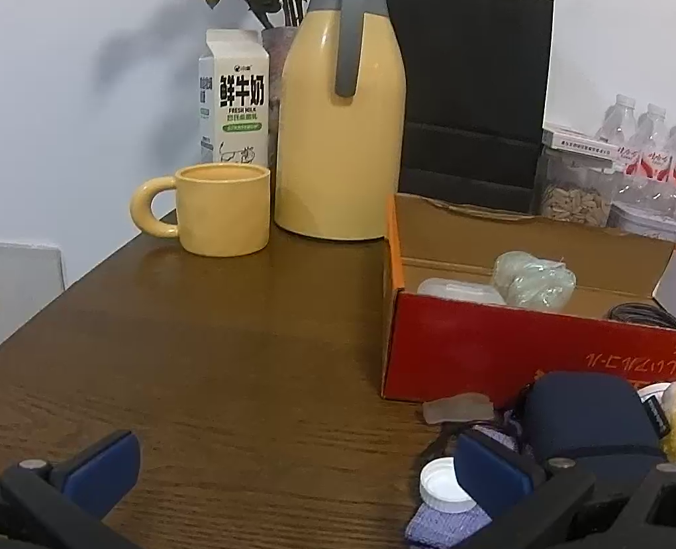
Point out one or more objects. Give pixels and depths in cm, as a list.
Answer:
- white lid (440, 485): 20.1 cm
- table (234, 372): 30.0 cm
- navy pouch (588, 415): 21.3 cm
- purple cloth (436, 528): 18.9 cm

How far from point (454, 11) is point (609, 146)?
10.23 inches

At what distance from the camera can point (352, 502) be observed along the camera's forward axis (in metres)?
0.211

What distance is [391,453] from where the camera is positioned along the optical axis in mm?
244

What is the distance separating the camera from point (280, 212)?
553mm

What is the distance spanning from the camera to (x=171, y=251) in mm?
476

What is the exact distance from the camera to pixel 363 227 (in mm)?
531

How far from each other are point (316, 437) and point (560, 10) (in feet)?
2.337

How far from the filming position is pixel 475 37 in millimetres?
570

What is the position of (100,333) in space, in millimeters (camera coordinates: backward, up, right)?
(-326, -41, -170)

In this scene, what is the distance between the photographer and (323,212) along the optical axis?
1.709ft

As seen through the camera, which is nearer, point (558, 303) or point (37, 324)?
point (37, 324)

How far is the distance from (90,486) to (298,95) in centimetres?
45.6

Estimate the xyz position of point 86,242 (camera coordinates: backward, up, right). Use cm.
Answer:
(-86.4, 6.9, -48.1)

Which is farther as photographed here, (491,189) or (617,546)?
(491,189)

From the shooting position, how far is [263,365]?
1.014ft

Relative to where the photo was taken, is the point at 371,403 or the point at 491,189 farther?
the point at 491,189

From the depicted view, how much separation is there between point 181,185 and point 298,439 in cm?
29.6
